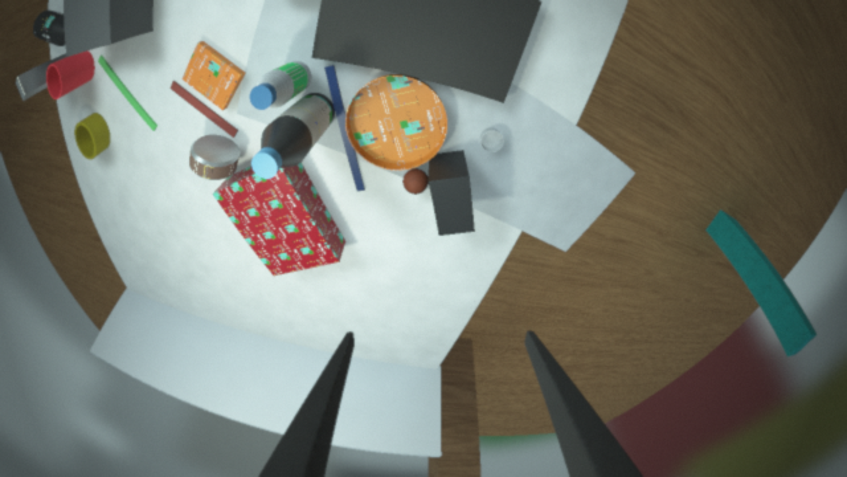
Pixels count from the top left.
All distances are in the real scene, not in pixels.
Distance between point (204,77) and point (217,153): 12.3 cm
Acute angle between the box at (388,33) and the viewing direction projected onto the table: 76 degrees
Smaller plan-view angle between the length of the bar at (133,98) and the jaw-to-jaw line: 56 degrees
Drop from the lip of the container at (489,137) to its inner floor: 1.3 cm
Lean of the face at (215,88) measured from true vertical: 90 degrees
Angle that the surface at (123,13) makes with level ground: 90 degrees
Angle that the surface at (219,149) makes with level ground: 90 degrees
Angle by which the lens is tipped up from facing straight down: 40 degrees
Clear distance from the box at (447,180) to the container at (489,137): 2.7 cm
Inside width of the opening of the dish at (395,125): 13.9 cm
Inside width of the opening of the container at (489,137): 3.2 cm
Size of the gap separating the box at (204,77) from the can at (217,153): 5.0 cm
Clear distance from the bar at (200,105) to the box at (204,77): 2.2 cm
